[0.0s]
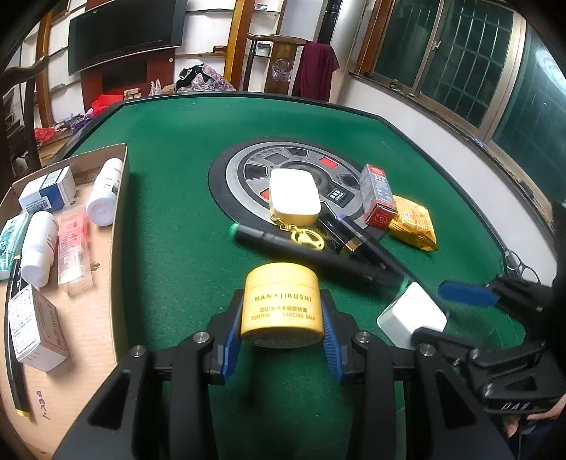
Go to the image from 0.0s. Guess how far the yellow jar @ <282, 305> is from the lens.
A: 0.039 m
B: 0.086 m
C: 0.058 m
B: 0.086 m
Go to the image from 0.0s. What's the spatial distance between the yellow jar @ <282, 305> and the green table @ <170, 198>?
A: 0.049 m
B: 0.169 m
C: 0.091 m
B: 0.169 m
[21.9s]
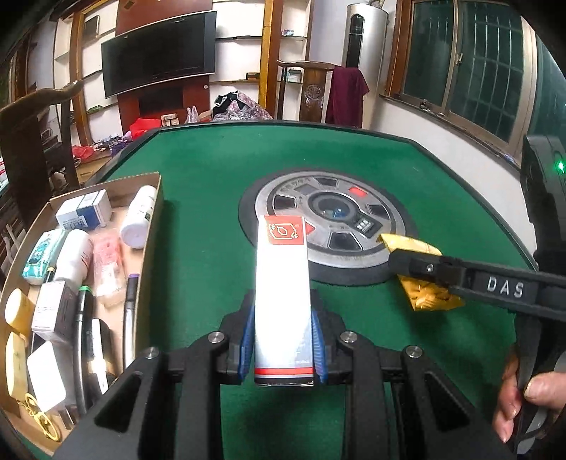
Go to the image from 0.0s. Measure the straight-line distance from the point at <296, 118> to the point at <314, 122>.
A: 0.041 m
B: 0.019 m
A: 0.041 m
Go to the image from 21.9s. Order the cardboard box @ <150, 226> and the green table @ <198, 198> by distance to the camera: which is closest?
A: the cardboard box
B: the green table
A: the cardboard box
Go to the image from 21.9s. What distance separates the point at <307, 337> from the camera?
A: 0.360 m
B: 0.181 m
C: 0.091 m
C: 0.091 m
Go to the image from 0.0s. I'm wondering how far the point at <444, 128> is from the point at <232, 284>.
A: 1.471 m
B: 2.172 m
A: 1.471 m
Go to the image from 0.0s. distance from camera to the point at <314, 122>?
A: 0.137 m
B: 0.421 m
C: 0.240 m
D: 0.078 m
B: 0.421 m
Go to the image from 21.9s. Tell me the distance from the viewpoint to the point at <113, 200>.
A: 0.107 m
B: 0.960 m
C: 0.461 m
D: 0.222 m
D: 0.222 m
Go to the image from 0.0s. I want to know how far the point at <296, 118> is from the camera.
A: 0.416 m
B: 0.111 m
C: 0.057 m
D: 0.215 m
A: 0.416 m
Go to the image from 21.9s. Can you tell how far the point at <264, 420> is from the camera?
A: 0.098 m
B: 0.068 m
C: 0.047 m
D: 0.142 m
A: 0.098 m
